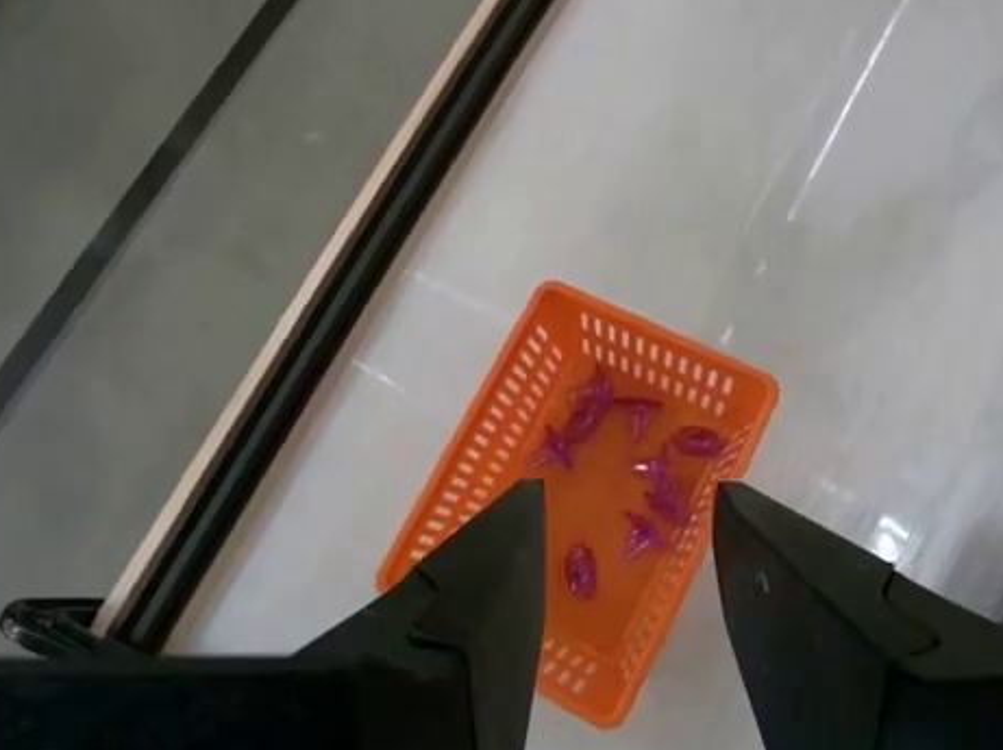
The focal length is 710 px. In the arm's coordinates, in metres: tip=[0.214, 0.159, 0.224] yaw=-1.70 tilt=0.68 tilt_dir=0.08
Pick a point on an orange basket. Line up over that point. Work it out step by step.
Orange basket: pixel (595, 503)
Where the gripper would land: (672, 578)
Error right in the image ≈ -0.036 m
Error up in the image ≈ 0.038 m
Image right, in the arm's axes = (cos(yaw), sin(yaw)) = (cos(-1.70), sin(-1.70)) = (-0.129, -0.992)
Image up, in the arm's axes = (-sin(yaw), cos(yaw)) = (0.992, -0.129)
Move = error right * image right + error up * image up = -0.036 * (-0.129, -0.992) + 0.038 * (0.992, -0.129) = (0.042, 0.031) m
New position = tip + move = (0.214, 0.159) + (0.042, 0.031) = (0.256, 0.190) m
Distance to move = sqrt(0.042^2 + 0.031^2) = 0.052 m
Already lined up (within 0.02 m)? 0.052 >= 0.02, so no
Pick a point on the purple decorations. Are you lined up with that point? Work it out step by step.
Purple decorations: pixel (669, 492)
Where the gripper would land: (672, 578)
Error right in the image ≈ -0.001 m
Error up in the image ≈ 0.041 m
Image right, in the arm's axes = (cos(yaw), sin(yaw)) = (cos(-1.70), sin(-1.70)) = (-0.129, -0.992)
Image up, in the arm's axes = (-sin(yaw), cos(yaw)) = (0.992, -0.129)
Move = error right * image right + error up * image up = -0.001 * (-0.129, -0.992) + 0.041 * (0.992, -0.129) = (0.041, -0.004) m
New position = tip + move = (0.214, 0.159) + (0.041, -0.004) = (0.255, 0.155) m
Distance to move = sqrt(0.041^2 + (-0.004)^2) = 0.041 m
Lined up (within 0.02 m)? 0.041 >= 0.02, so no
